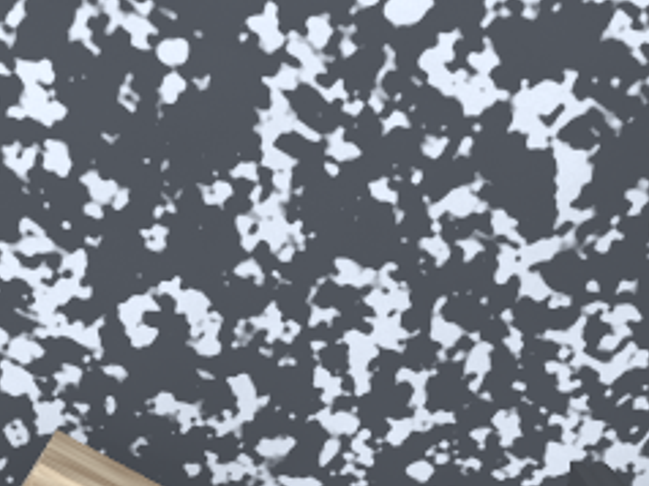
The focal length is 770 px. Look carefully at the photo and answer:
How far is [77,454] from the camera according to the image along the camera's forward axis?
0.594 feet

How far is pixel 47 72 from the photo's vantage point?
0.16 m

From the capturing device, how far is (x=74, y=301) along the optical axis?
0.18 meters

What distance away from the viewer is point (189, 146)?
16.6 cm

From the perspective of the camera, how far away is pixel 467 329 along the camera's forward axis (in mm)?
182

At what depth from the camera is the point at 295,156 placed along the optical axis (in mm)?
168

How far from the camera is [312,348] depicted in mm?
182

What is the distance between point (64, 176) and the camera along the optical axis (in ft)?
0.55
